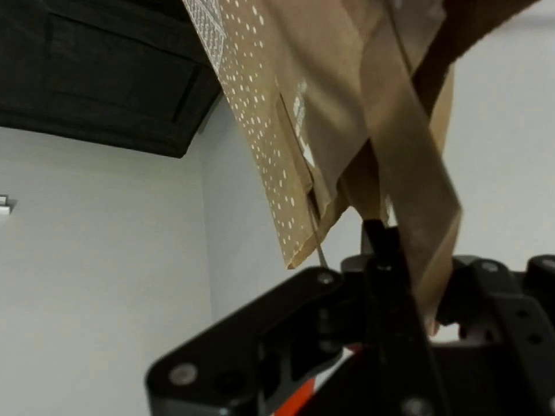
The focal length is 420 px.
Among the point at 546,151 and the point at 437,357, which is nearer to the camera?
the point at 437,357

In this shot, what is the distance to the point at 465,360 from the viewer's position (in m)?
0.089

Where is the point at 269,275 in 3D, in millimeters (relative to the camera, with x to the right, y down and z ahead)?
(-18, 162, 1013)

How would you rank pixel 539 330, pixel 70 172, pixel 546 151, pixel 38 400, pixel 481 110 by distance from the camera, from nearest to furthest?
pixel 539 330 → pixel 546 151 → pixel 481 110 → pixel 38 400 → pixel 70 172

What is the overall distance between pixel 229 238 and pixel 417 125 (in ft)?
3.715

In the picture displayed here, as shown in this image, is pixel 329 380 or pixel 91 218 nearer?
pixel 329 380

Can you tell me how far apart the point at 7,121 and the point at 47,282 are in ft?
1.377

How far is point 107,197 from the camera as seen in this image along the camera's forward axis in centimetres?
133.1

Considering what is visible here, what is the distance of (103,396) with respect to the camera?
110.5 centimetres

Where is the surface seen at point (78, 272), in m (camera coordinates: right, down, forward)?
(-0.541, 0.177, 1.213)

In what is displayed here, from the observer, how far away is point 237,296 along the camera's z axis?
115.7 cm

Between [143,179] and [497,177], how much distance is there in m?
1.141

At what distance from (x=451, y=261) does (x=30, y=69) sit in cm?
111.3

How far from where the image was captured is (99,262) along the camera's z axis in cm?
124.4

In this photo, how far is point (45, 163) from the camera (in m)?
1.293

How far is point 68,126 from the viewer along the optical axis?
1.154 metres

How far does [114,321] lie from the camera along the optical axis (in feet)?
3.911
